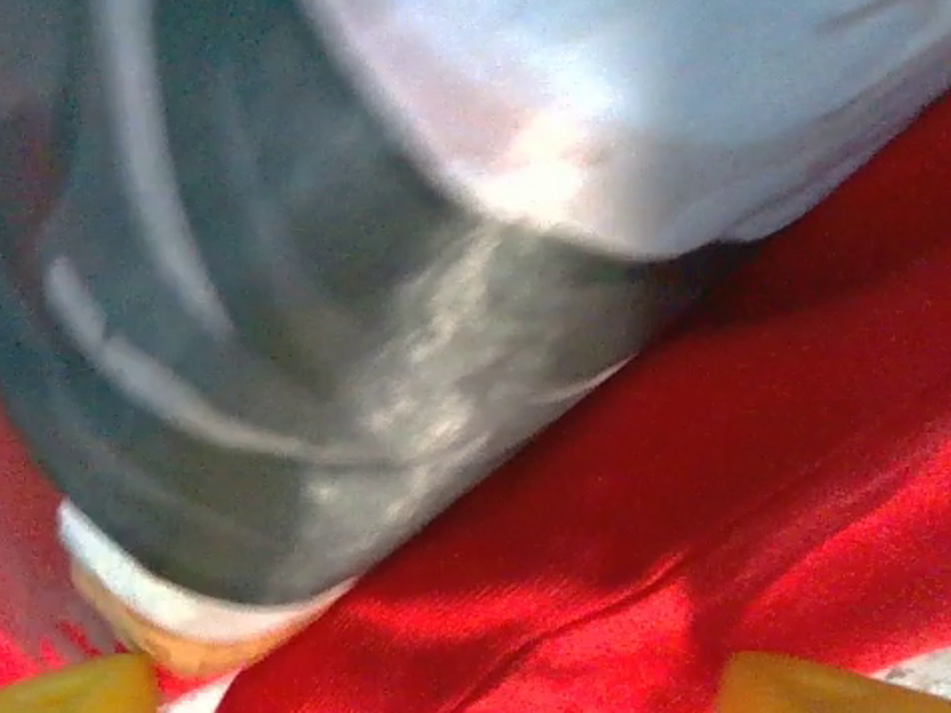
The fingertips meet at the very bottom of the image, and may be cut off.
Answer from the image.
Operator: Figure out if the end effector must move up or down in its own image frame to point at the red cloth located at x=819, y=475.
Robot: Up
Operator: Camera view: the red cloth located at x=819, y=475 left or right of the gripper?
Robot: Right
